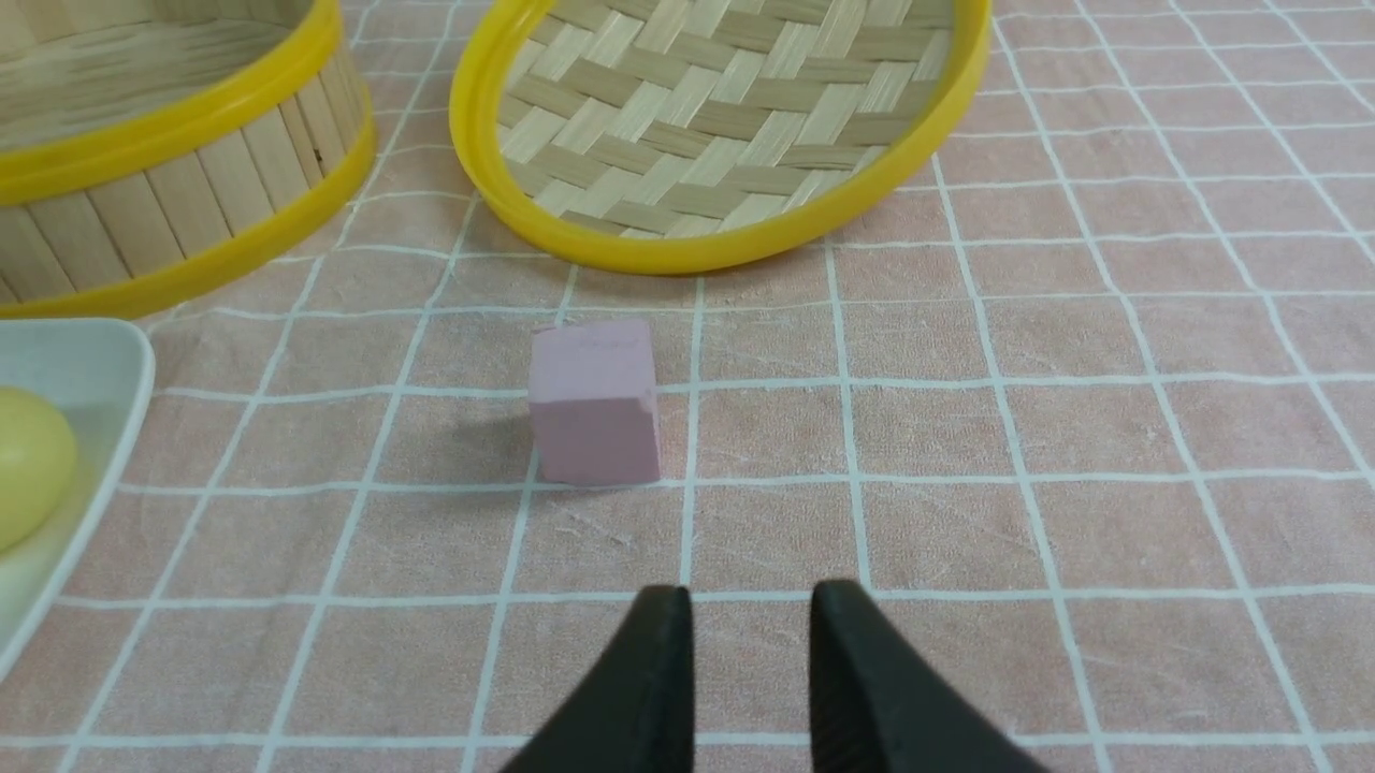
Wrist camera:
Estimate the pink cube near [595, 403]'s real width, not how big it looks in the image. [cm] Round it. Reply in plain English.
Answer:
For the pink cube near [595, 403], the width is 3 cm.
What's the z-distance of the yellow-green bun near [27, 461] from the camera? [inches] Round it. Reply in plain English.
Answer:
Along the camera's viewing axis, the yellow-green bun near [27, 461] is 10 in out.
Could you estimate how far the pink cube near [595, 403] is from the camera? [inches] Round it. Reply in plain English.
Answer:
In camera coordinates, the pink cube near [595, 403] has a depth of 10 in.
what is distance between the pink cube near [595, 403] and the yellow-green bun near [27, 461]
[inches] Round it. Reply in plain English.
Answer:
Straight-line distance, the pink cube near [595, 403] to the yellow-green bun near [27, 461]: 6 in.
